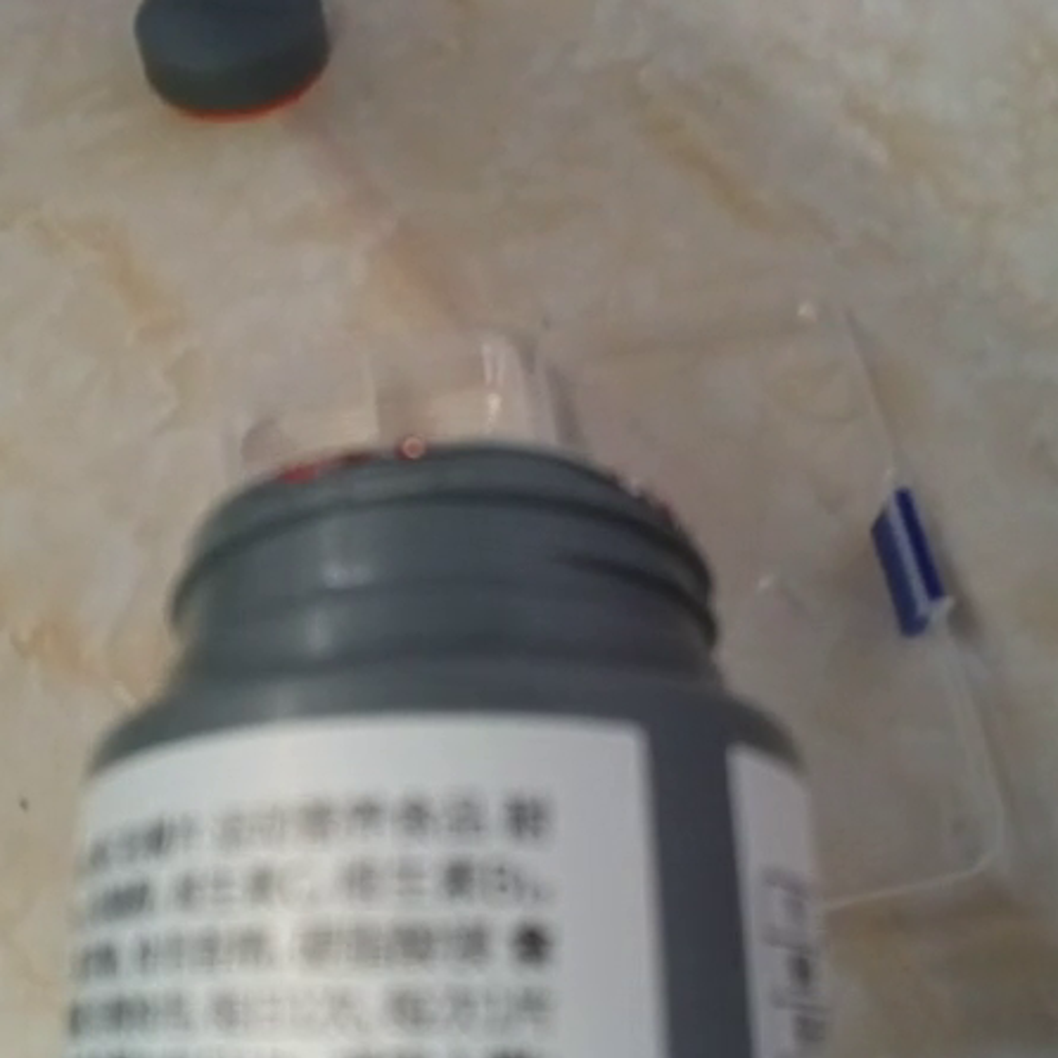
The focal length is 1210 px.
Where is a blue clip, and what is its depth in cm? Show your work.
Location: (902, 546)
Edge pixels: (887, 498), (929, 624)
Span in pixels = √((929 − 887)² + (624 − 498)²) = 133 px
Physical span ≈ 2.7 cm
Depth = focal length × physical span / span in pixels = 1210 × 2.7 / 133 = 24.6 cm
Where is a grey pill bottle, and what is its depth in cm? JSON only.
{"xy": [482, 582], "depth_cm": 7.2}
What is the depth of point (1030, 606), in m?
0.239
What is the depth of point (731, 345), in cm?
27.1
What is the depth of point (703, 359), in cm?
27.0
